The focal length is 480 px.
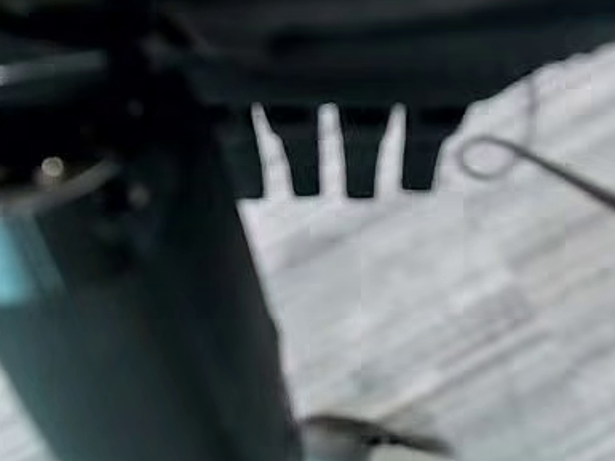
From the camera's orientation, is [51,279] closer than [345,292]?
Yes

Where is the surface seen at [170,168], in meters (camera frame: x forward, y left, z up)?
(0.065, 0.018, 0.008)

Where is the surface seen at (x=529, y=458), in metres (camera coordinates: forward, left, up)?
(0.595, -0.280, -0.287)

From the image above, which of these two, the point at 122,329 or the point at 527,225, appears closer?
the point at 122,329

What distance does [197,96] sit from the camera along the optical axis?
7.0 cm

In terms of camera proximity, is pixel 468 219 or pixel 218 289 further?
pixel 468 219

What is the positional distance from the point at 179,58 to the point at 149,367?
0.041 metres

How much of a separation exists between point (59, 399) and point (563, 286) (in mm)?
659

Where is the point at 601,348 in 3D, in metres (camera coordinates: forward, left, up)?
(0.594, -0.380, -0.153)

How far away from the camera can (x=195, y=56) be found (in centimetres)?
6.4

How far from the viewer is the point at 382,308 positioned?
0.657 m

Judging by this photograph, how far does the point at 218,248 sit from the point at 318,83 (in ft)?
0.094

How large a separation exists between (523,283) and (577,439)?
0.203 m

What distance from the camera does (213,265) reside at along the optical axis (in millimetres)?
73

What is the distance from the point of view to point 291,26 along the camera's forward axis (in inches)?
2.28

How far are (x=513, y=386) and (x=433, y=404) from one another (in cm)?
10.5

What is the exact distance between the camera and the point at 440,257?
2.138ft

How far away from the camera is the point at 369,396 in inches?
25.28

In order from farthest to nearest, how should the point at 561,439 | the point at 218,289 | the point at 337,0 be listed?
the point at 561,439 → the point at 218,289 → the point at 337,0

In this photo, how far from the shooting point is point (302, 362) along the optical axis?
66.3 cm

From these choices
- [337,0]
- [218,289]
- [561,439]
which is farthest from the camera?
[561,439]

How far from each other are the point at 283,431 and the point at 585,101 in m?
0.727

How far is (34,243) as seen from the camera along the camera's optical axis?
6.0 cm
